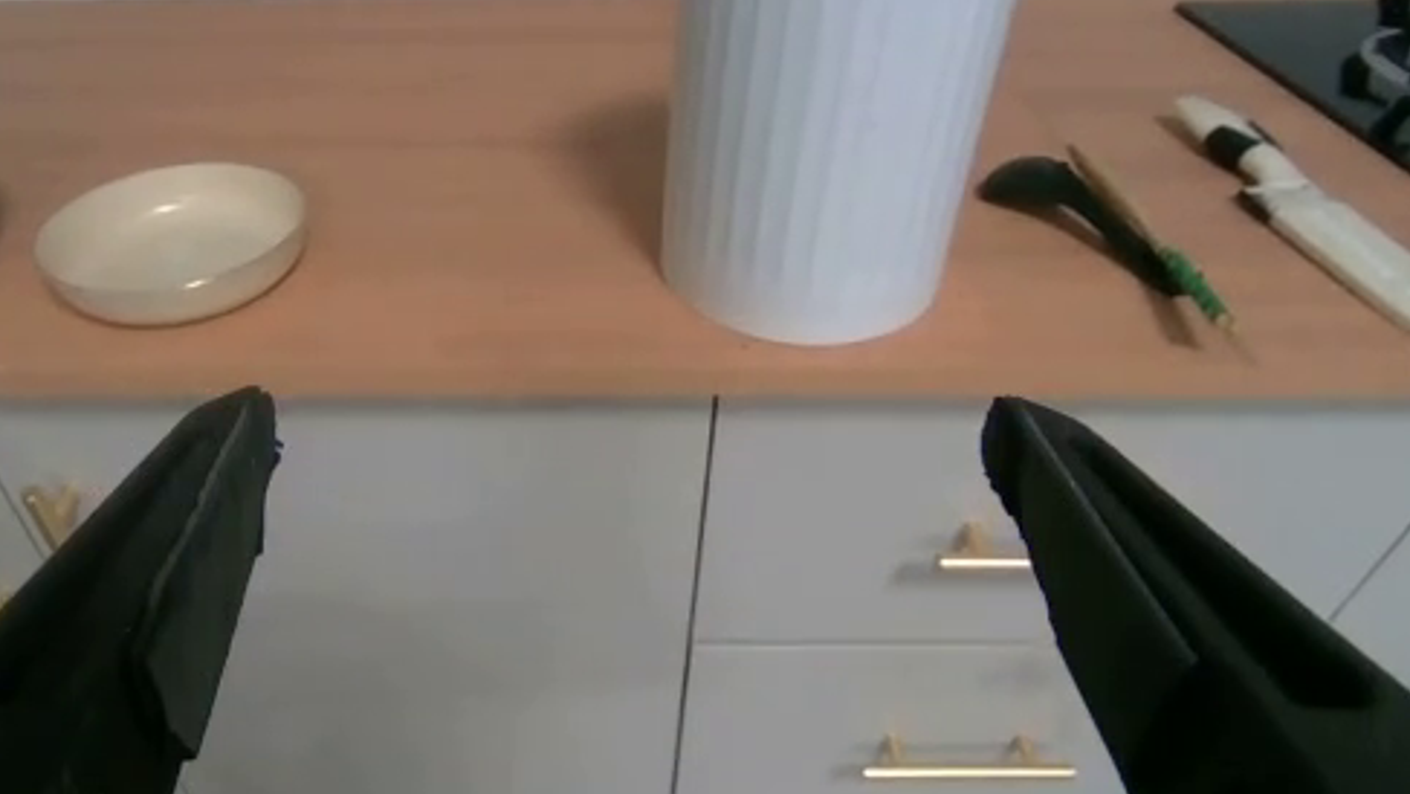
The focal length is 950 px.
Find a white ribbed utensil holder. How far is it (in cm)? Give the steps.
Position in the image: (841, 114)
Endpoints: (669, 117), (978, 139)
Span in the image = √((978 − 669)² + (139 − 117)²) = 310 px
Real span ≈ 13.3 cm
Depth = focal length × real span ÷ span in the image = 950 × 13.3 ÷ 310 = 40.8 cm
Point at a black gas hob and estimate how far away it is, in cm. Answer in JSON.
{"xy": [1318, 44], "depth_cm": 71.4}
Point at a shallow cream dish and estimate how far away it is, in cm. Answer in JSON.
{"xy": [172, 239], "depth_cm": 51.4}
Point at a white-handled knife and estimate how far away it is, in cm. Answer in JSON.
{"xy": [1330, 221], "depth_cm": 50.0}
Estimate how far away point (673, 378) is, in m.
0.435
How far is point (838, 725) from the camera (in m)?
0.668
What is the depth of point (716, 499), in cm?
50.5
